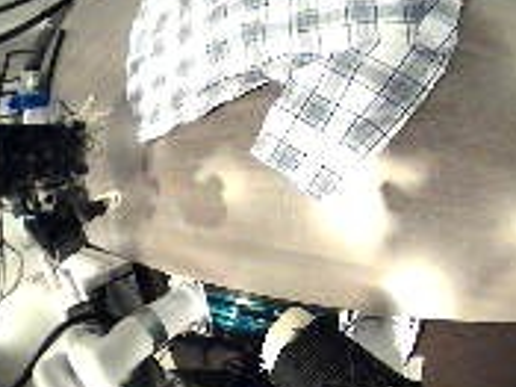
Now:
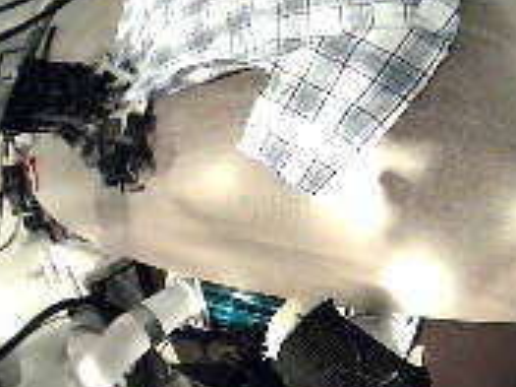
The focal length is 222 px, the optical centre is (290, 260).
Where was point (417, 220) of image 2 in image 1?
[416, 225]
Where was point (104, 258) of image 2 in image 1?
[108, 263]
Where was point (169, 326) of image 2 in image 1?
[171, 331]
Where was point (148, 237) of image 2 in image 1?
[157, 242]
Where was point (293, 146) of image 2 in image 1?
[303, 153]
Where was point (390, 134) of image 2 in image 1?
[393, 143]
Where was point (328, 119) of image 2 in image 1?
[337, 129]
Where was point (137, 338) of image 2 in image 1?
[138, 342]
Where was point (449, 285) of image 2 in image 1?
[448, 286]
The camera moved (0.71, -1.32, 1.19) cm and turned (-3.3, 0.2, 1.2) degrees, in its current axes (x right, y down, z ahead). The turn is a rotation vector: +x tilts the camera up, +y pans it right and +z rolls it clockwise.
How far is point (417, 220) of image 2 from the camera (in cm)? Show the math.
In image 1: (416, 225)
Lens distortion: too large to triangulate
Depth ≈ 20.7 cm
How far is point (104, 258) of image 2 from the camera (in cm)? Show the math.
In image 1: (108, 263)
Lens distortion: too large to triangulate
Depth ≈ 149.9 cm
